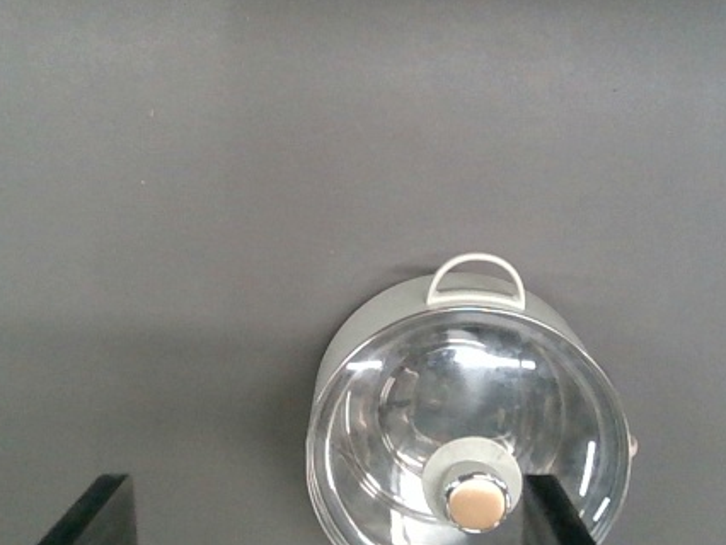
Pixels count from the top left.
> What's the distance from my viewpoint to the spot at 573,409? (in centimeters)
54.0 centimeters.
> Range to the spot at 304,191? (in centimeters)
58.8 centimeters.
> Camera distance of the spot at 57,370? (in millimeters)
622 millimeters.
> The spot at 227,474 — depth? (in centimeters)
63.9 centimeters.
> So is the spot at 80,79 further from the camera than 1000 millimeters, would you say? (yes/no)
No.
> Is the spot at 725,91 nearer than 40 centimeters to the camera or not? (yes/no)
No.
